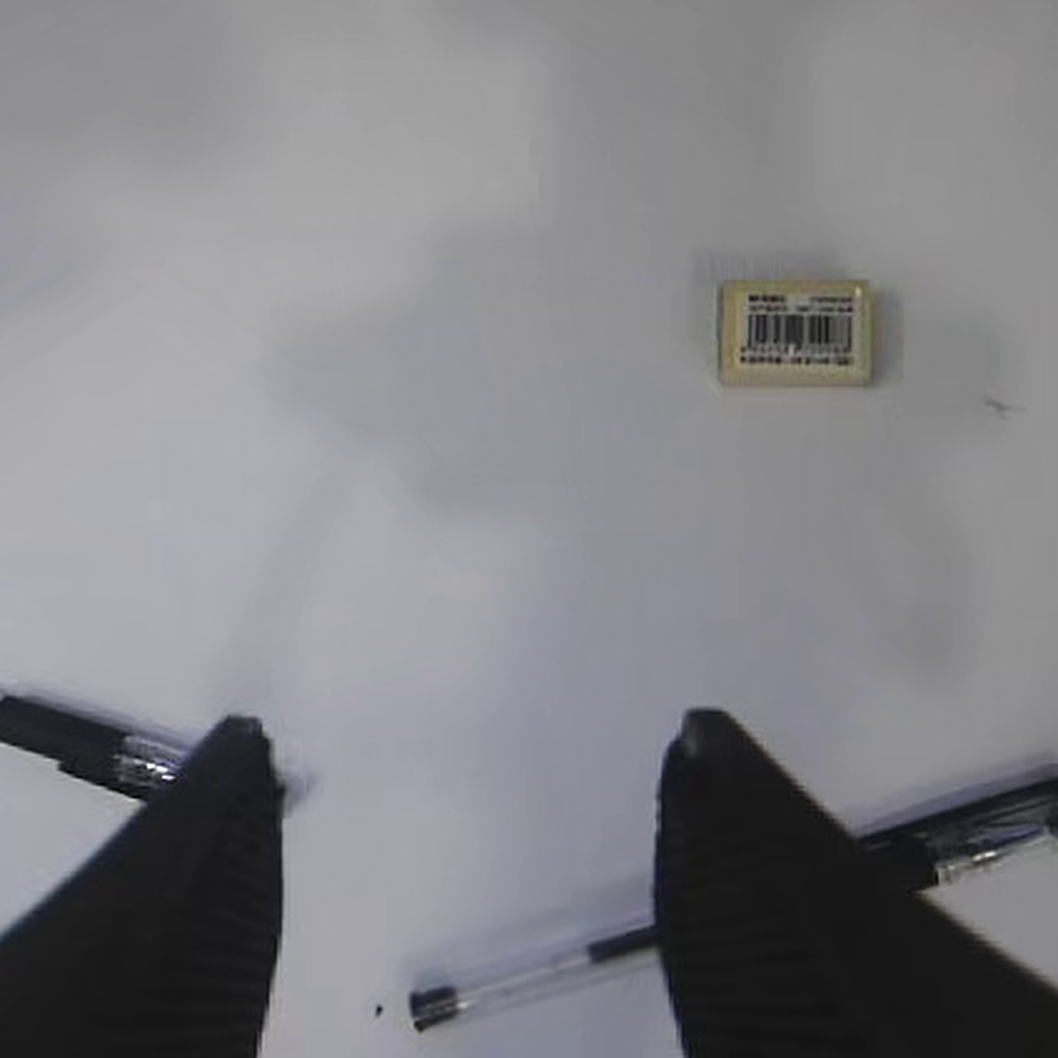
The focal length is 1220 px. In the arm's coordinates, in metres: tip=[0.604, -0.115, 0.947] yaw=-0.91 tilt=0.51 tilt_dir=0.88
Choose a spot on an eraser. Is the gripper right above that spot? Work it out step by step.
Eraser: pixel (792, 333)
Where the gripper would land: (529, 651)
Offset right in the image ≈ 0.060 m
Offset up in the image ≈ 0.070 m
Image right, in the arm's axes = (cos(yaw), sin(yaw)) = (cos(-0.91), sin(-0.91)) = (0.614, -0.790)
Image up, in the arm's axes = (-sin(yaw), cos(yaw)) = (0.790, 0.614)
Move = offset right × image right + offset up × image up = 0.060 × (0.614, -0.790) + 0.070 × (0.790, 0.614) = (0.092, -0.004) m
Goal = tip + move = (0.604, -0.115) + (0.092, -0.004) = (0.696, -0.119) m
Distance to move = √(0.092² + (-0.004)²) = 0.092 m
Lined up (within 0.02 m)? 0.092 ≥ 0.02, so no
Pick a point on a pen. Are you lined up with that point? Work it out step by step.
Pen: pixel (1046, 814)
Where the gripper would land: (529, 651)
Offset right in the image ≈ 0.107 m
Offset up in the image ≈ -0.033 m
Image right, in the arm's axes = (cos(yaw), sin(yaw)) = (cos(-0.91), sin(-0.91)) = (0.614, -0.790)
Image up, in the arm's axes = (-sin(yaw), cos(yaw)) = (0.790, 0.614)
Move = offset right × image right + offset up × image up = 0.107 × (0.614, -0.790) + (-0.033) × (0.790, 0.614) = (0.040, -0.105) m
Goal = tip + move = (0.604, -0.115) + (0.040, -0.105) = (0.644, -0.220) m
Distance to move = √(0.040² + (-0.105)²) = 0.112 m
Lined up (within 0.02 m)? 0.112 ≥ 0.02, so no
